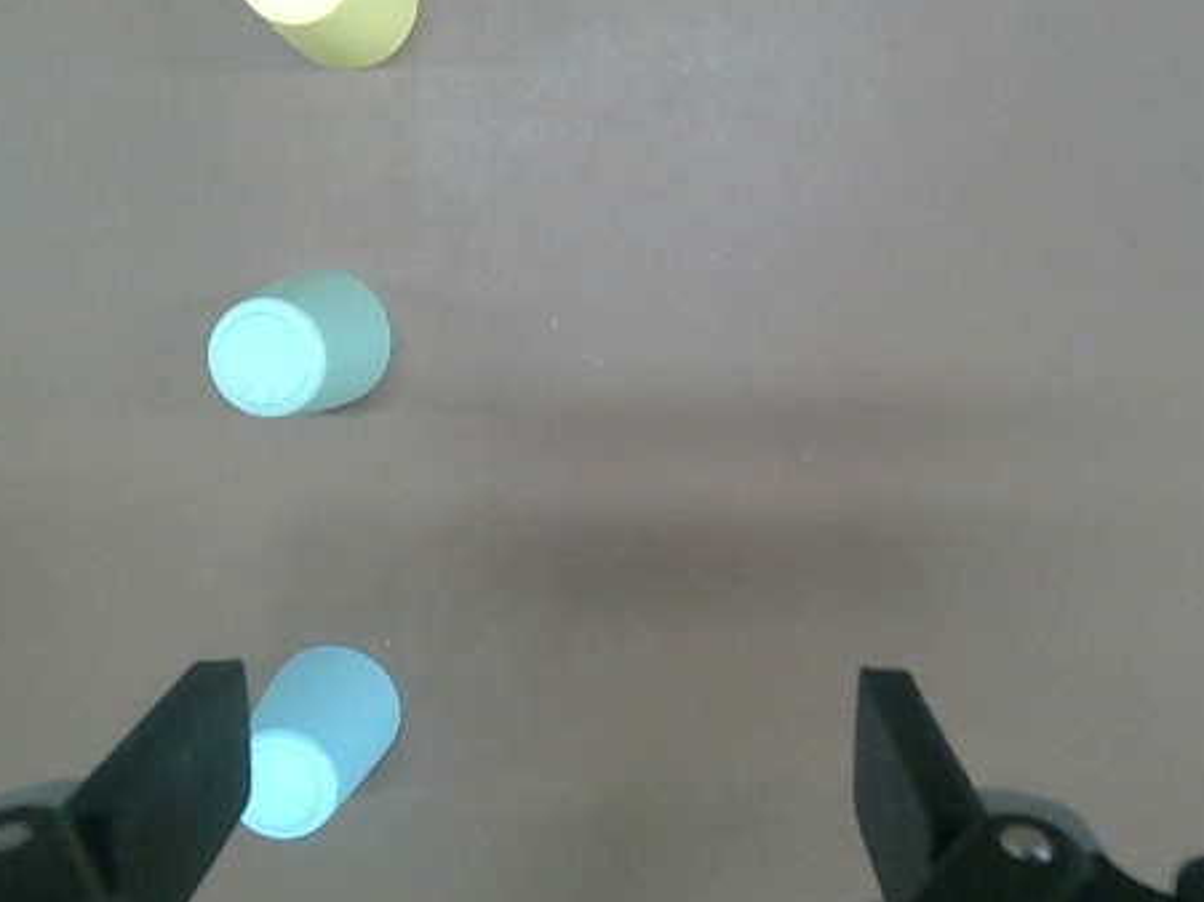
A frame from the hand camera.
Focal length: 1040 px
[INFO] the light blue cup at (308, 345) aperture needed: 6 cm.
[INFO] distance from camera to the light blue cup at (308, 345): 47 cm.
